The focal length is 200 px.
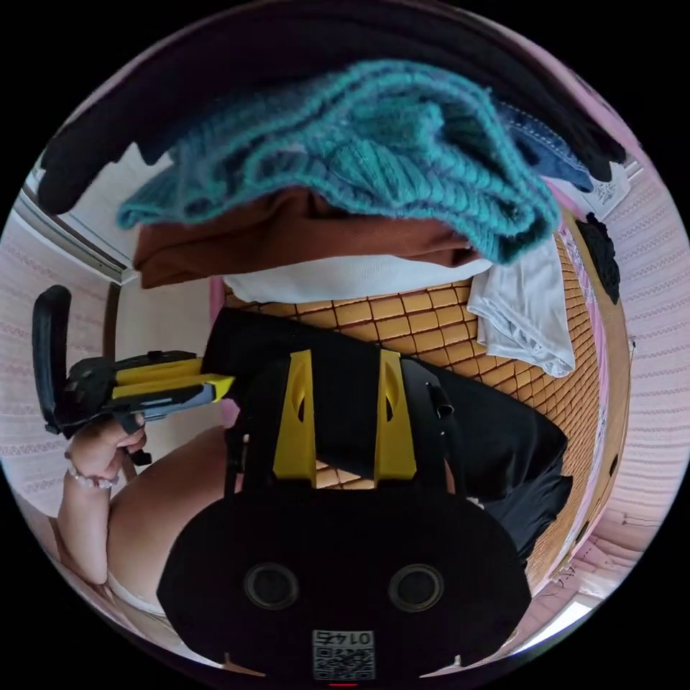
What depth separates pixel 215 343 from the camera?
17.4cm

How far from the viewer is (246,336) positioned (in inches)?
7.08

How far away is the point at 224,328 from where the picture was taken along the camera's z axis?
0.584 ft

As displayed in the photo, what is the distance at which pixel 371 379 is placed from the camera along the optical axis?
0.200 metres

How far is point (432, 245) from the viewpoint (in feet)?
0.361
